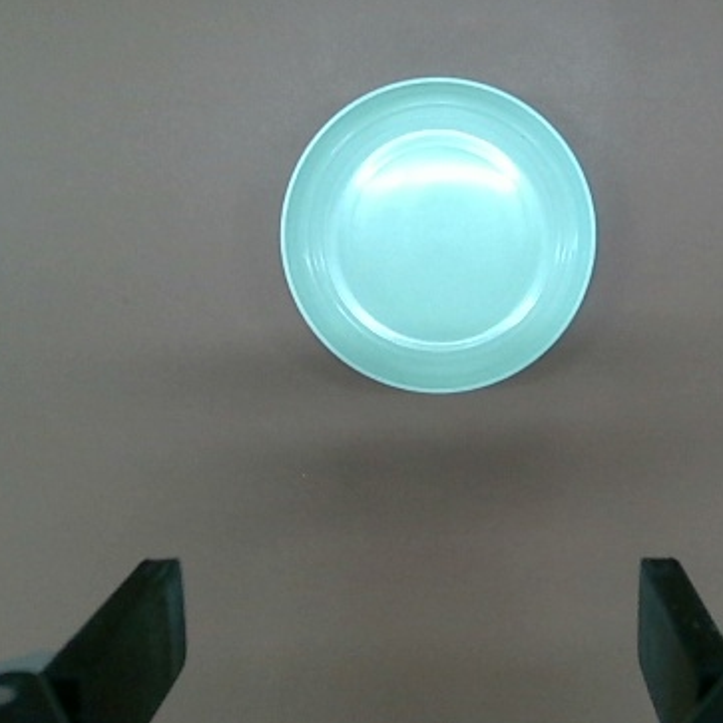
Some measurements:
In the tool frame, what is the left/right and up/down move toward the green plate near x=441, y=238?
0.004 meters left; 0.062 meters up
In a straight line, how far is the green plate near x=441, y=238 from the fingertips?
0.352 meters
